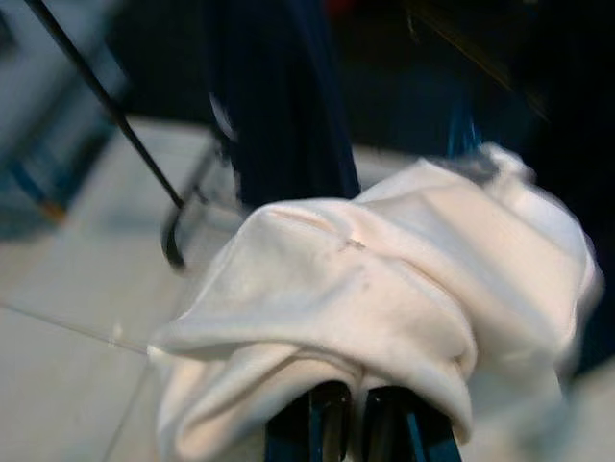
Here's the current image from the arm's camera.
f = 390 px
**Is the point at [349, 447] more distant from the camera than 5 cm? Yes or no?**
yes

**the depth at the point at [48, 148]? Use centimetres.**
90.3 cm or so.

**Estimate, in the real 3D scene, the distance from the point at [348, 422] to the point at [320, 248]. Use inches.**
About 1.4 in.

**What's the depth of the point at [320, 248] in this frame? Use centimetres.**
I'd say 8.5 cm.

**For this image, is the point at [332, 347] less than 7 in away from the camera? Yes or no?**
yes

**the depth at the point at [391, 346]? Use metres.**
Somewhere near 0.069 m.

